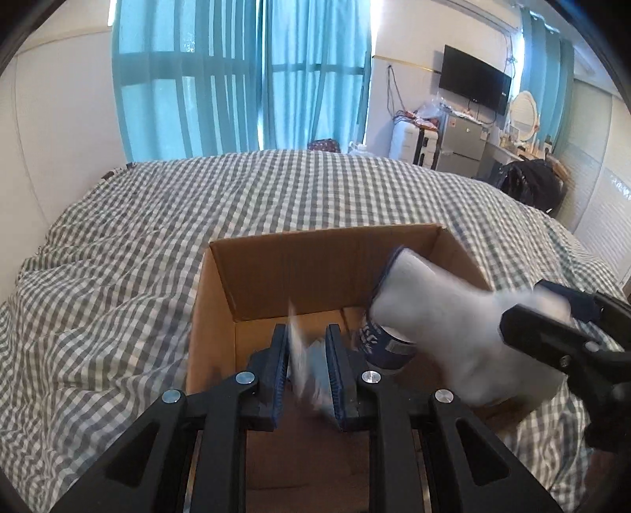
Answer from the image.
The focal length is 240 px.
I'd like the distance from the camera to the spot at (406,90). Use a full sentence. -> The estimated depth of the spot at (406,90) from the camera is 146.3cm.
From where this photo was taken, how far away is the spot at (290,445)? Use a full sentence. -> In this image, the depth of the spot at (290,445) is roughly 16.4cm.
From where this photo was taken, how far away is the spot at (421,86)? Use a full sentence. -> The estimated depth of the spot at (421,86) from the camera is 139.9cm.
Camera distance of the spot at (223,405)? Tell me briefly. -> The scene depth at the spot at (223,405) is 6.2cm.
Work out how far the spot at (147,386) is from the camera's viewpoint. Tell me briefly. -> The camera is separated from the spot at (147,386) by 17.1cm.
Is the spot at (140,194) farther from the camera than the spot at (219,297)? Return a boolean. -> true
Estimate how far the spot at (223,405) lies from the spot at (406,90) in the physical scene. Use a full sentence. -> As the crow flies, the spot at (406,90) to the spot at (223,405) is 223.2cm.
